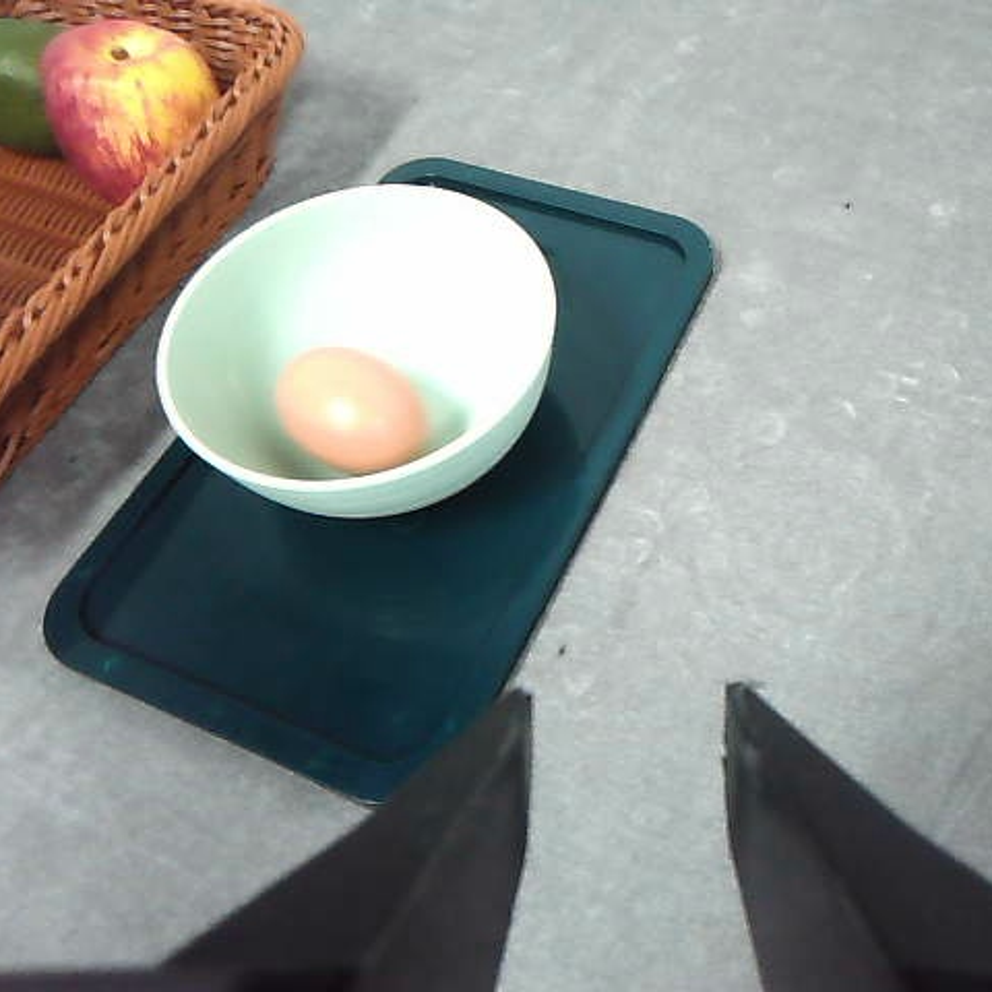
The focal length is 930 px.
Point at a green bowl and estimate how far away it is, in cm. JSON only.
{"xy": [370, 311], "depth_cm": 36.4}
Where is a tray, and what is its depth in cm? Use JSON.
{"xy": [466, 600], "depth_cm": 32.5}
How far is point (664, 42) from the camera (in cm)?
48.8
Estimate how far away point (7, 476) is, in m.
0.368
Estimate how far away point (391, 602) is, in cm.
32.7
